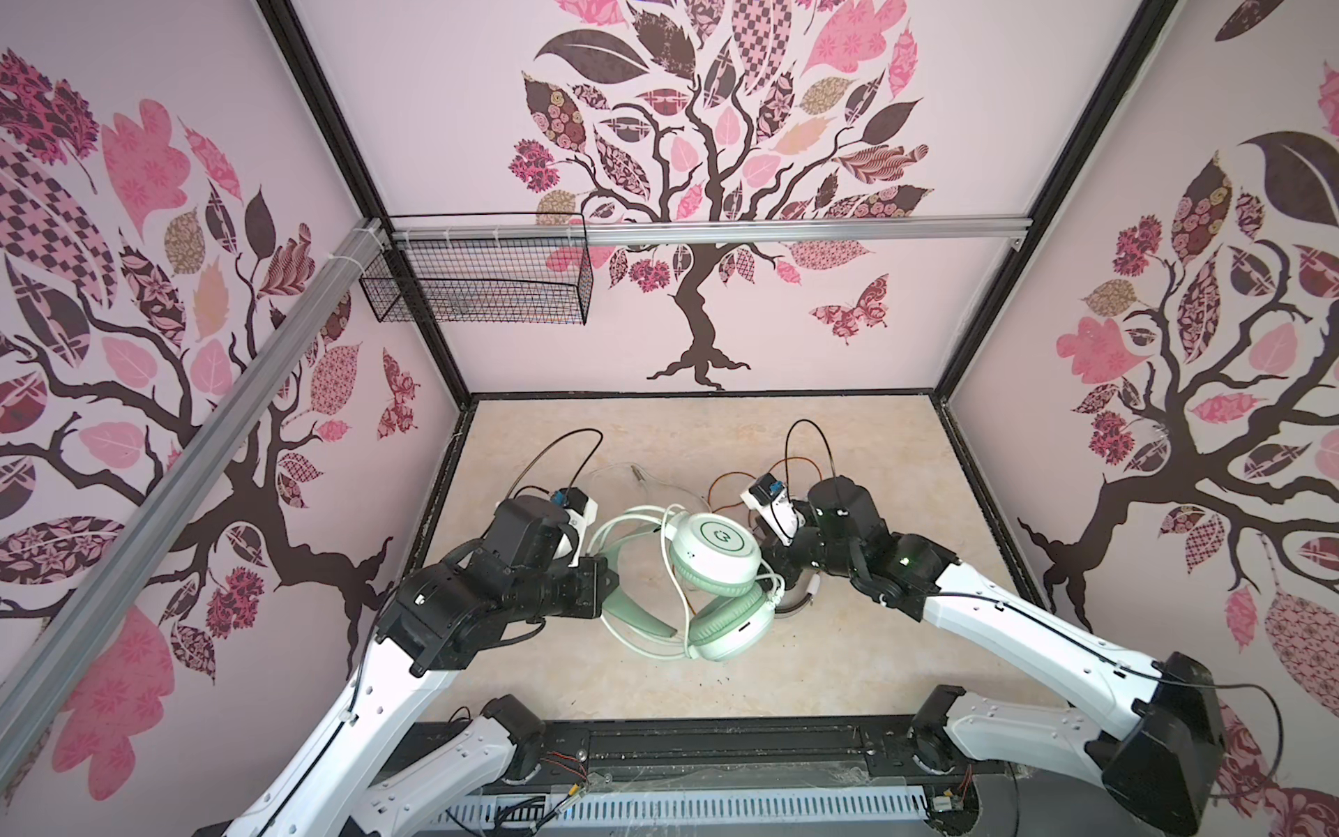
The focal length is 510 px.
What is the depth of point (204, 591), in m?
0.59
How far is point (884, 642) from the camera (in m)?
0.87
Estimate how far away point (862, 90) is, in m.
0.78
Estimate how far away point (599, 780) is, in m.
0.73
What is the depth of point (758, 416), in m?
1.20
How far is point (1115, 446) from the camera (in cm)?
79.4
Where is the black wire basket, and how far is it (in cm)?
(533, 282), 80.7 cm
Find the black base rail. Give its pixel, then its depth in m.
(759, 755), 0.768 m
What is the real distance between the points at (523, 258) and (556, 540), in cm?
65.3
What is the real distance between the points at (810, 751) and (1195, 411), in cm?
71.2
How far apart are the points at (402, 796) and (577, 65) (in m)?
0.95
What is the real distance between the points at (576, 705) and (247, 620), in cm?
46.3
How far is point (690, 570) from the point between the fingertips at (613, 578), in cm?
18.1
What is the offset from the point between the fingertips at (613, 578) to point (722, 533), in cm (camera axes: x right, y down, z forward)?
13.5, -7.9, -10.7
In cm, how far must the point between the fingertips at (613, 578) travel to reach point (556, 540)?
19.6
